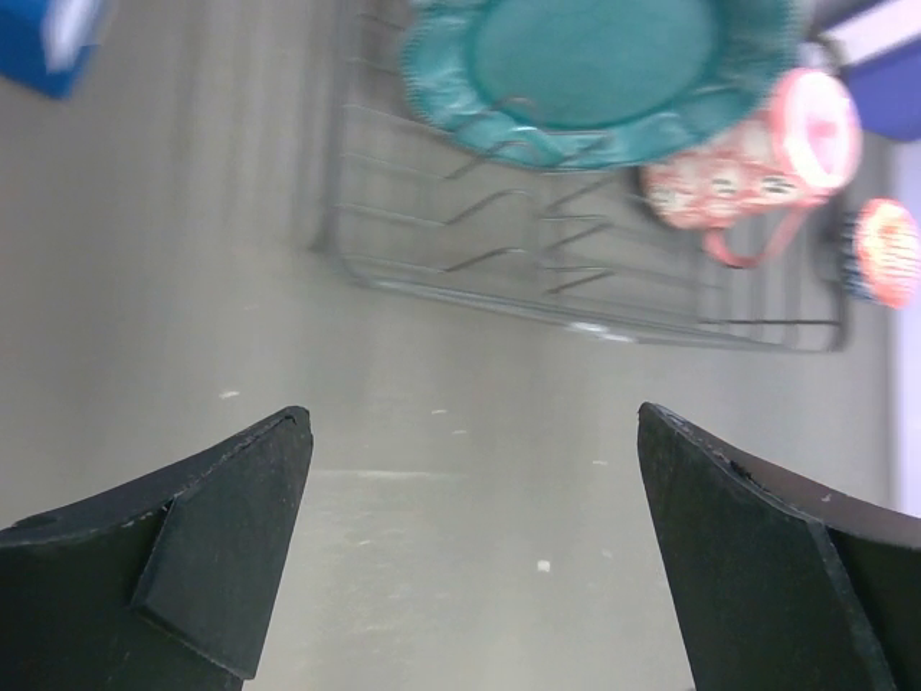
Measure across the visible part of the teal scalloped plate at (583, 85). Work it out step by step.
Real size: about 20.0 cm
Edge pixels: (406, 84), (773, 84)
Size in pixels = 773 - 406 = 367 px
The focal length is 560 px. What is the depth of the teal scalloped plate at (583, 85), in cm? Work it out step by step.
Distance from the camera = focal length * real size / size in pixels = 560 * 20.0 / 367 = 30.5 cm
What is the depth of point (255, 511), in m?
0.113
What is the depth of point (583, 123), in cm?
36.8
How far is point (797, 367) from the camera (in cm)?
59.3
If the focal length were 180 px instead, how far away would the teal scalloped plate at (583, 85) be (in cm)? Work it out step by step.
Distance from the camera = focal length * real size / size in pixels = 180 * 20.0 / 367 = 9.8 cm
